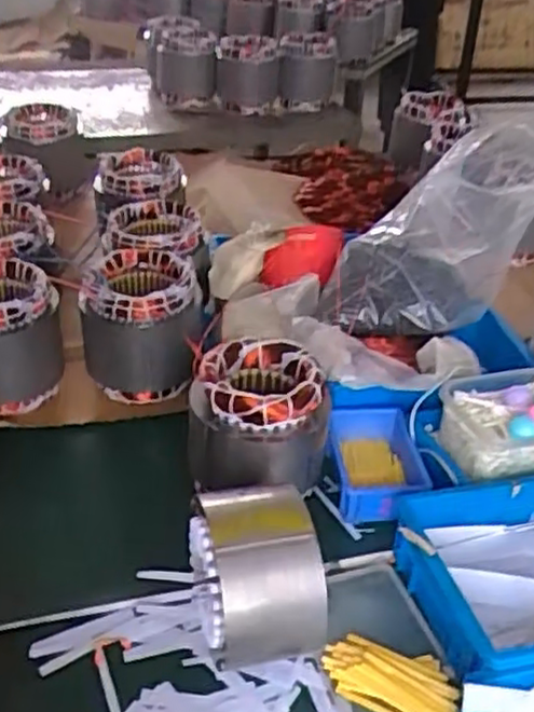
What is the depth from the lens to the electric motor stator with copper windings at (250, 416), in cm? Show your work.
Edge pixels: (258, 340), (258, 486)
Physical span across the line of sight ≈ 16.2 cm
Apparent span = 486 − 340 = 146 px
Focal length ≈ 770 px
Distance from the camera = focal length × physical span ÷ apparent span = 770 × 16.2 ÷ 146 = 85.4 cm
